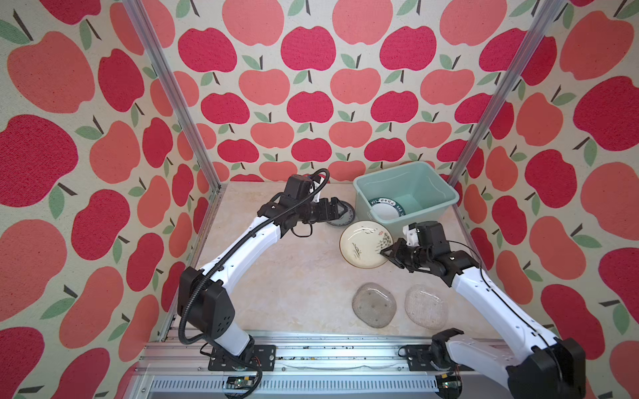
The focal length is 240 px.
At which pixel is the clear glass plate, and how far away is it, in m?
(426, 306), 0.857 m
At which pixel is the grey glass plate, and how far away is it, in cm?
(373, 305), 86.7 cm
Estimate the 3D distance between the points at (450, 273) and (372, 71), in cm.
72.6
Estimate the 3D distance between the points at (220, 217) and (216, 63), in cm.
62.0
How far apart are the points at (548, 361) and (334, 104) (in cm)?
92.4
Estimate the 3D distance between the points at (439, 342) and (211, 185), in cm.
115.1
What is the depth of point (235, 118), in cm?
100.2
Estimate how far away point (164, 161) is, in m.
0.866
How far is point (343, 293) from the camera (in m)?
0.892
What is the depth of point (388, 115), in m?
1.001
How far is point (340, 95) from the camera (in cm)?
93.9
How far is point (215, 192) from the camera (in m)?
1.265
